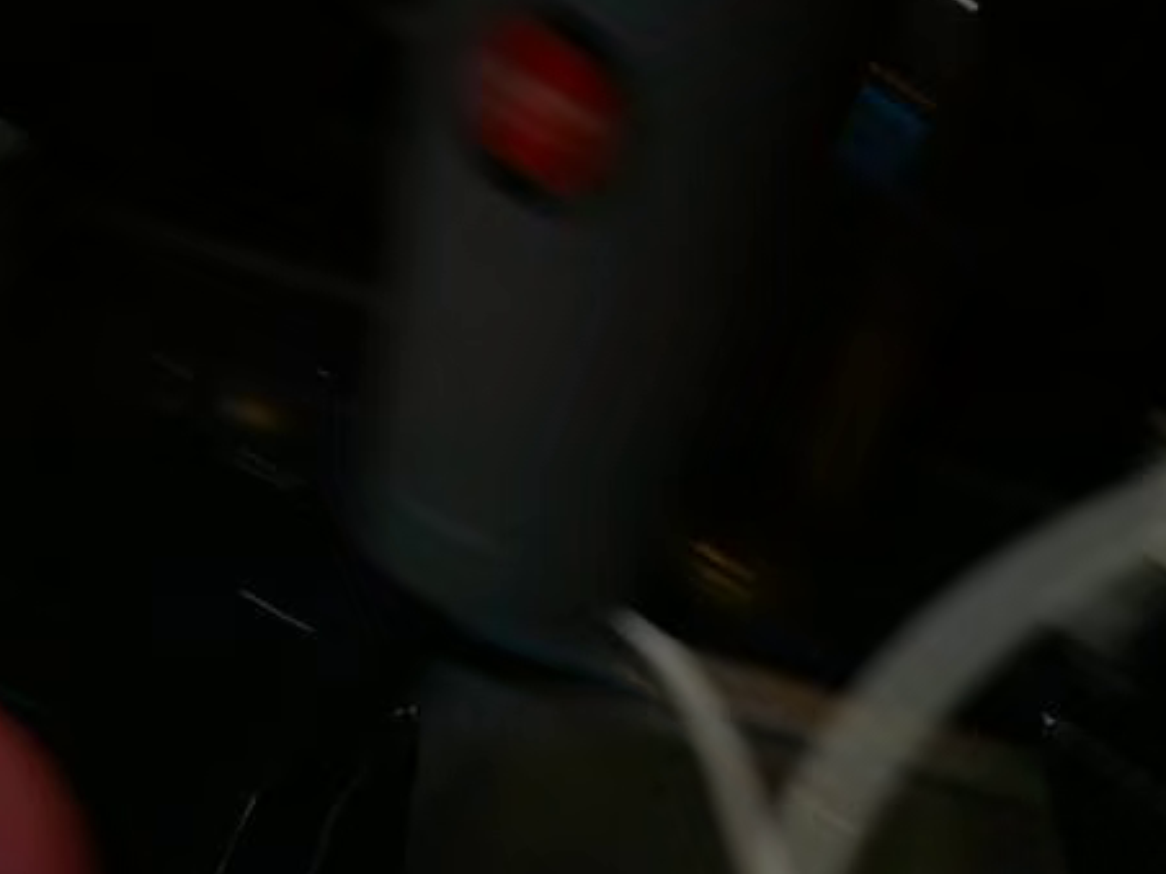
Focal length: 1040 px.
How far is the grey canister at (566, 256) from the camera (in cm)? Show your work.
Physical span ≈ 11.1 cm
Endpoints: (399, 184), (732, 329)
Apparent span = √((732 − 399)² + (329 − 184)²) = 363 px
Depth = focal length × physical span / apparent span = 1040 × 11.1 / 363 = 31.8 cm
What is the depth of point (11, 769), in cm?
21.7
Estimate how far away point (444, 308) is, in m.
0.32
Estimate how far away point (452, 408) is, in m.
0.33
